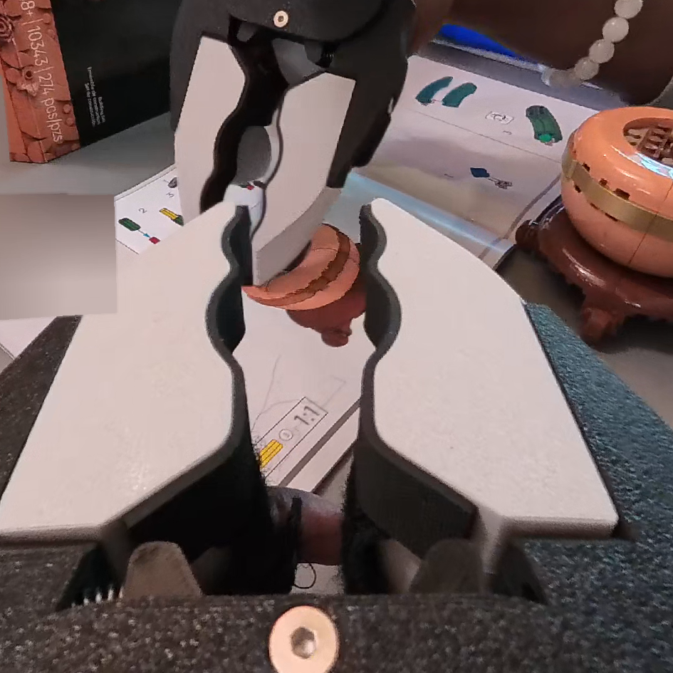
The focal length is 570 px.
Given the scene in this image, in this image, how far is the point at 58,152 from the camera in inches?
11.76

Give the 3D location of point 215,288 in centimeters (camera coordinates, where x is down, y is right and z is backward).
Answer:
(-0.9, -2.1, -9.7)

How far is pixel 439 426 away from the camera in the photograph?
0.08 metres

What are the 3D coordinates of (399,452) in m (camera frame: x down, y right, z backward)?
(0.013, 0.007, -0.074)

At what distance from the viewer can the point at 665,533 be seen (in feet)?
0.22

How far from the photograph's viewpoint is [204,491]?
0.07 m

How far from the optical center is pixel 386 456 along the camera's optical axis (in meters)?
0.07

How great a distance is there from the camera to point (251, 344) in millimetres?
223

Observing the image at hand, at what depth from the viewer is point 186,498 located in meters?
0.07

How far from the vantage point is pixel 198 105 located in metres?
0.22

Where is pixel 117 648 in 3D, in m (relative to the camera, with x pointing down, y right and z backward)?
(0.026, -0.019, -0.054)

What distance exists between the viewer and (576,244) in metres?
0.24
